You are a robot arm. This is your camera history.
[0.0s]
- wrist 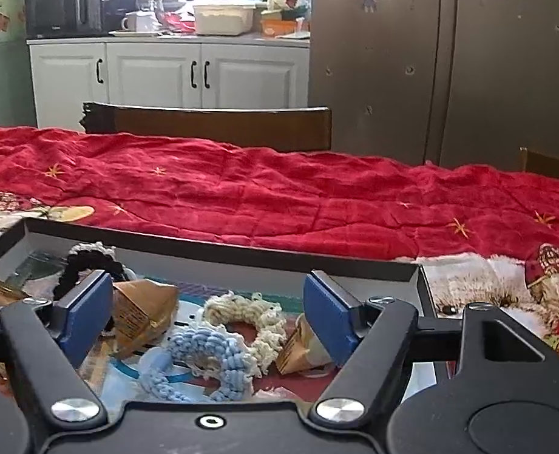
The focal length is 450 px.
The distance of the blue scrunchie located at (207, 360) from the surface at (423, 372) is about 12.4 cm.
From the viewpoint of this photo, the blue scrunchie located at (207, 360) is 25.4 cm away.
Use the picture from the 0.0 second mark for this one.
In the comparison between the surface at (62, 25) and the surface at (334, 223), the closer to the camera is the surface at (334, 223).
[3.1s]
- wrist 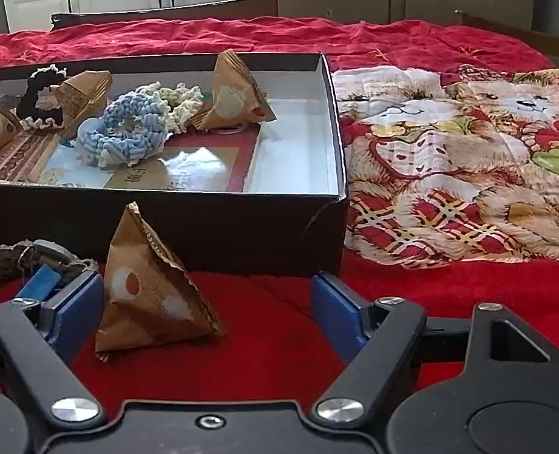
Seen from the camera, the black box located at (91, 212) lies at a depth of 18.8 cm.
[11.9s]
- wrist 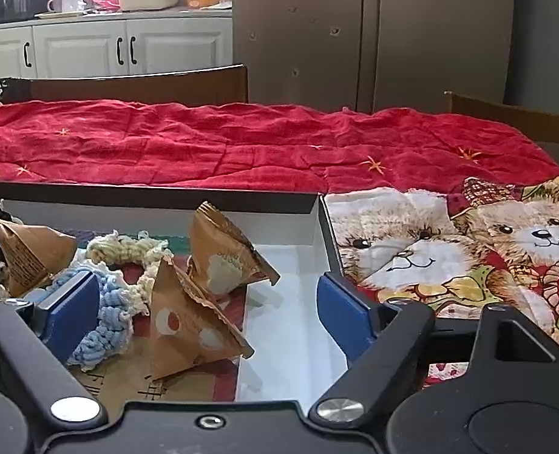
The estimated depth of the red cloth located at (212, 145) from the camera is 45.5 cm.
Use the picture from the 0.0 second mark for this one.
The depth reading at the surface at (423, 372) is 24.0 cm.
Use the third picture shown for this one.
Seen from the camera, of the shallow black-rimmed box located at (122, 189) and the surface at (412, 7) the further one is the surface at (412, 7).
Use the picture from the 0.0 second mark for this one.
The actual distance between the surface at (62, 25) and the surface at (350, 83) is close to 137.4 cm.
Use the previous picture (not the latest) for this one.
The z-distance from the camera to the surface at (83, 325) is 10.6 cm.
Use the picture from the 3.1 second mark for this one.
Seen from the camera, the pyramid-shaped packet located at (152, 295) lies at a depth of 15.8 cm.
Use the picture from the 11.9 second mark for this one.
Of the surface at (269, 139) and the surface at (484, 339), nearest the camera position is the surface at (484, 339).
